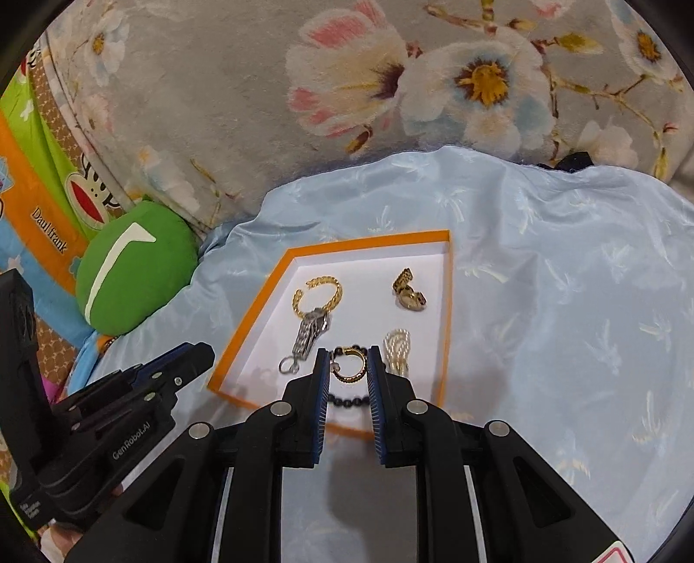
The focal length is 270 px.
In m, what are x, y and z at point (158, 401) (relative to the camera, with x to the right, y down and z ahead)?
(-0.086, 0.050, 0.091)

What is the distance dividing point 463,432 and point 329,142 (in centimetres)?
38.8

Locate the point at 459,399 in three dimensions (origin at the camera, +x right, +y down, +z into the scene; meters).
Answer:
(0.079, 0.078, 0.169)

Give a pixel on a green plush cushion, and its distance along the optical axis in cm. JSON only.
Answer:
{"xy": [135, 269], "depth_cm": 42.7}

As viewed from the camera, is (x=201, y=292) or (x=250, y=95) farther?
(x=201, y=292)

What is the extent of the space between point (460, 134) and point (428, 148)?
53 millimetres

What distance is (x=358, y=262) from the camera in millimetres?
317

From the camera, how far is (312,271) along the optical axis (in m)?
0.337

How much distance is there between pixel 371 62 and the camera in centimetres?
23.5

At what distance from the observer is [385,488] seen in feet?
0.461

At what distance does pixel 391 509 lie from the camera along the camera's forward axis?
0.128 meters

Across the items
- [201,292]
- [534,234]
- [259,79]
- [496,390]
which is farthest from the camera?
[201,292]

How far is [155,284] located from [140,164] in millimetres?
260

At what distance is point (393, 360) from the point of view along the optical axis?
204 mm

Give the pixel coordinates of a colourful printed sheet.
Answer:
(39,208)

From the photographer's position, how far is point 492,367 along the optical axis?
0.174 metres

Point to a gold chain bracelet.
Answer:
(319, 297)

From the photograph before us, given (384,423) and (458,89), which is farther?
(458,89)

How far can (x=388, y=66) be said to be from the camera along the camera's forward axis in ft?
0.778

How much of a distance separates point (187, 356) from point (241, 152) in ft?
1.199

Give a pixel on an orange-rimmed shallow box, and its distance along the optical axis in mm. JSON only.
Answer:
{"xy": [369, 241], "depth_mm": 299}
